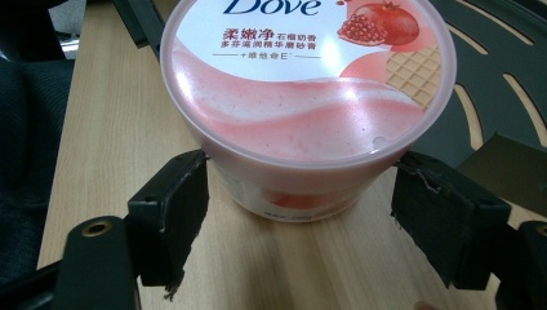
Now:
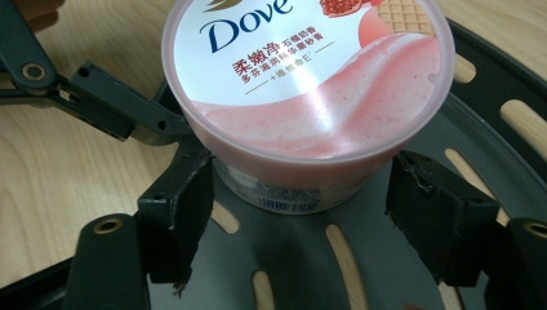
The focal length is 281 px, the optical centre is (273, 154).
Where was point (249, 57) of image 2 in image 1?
moved
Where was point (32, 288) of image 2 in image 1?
on the gripper
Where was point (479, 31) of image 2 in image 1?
out of view
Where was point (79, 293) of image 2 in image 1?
on the gripper
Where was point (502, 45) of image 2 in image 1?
out of view
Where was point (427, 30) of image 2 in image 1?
moved
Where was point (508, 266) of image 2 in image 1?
on the gripper
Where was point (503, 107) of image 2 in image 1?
out of view
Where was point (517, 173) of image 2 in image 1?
out of view
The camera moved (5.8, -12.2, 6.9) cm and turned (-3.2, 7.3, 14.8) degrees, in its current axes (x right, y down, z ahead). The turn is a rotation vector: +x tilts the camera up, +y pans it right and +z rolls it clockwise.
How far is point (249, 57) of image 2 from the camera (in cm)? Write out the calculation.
Same point in image 1: it moved, so can't triangulate
Depth ~ 7.6 cm
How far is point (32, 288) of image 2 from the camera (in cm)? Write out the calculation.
Same point in image 1: it moves with the camera, so can't triangulate
Depth ~ 5.5 cm
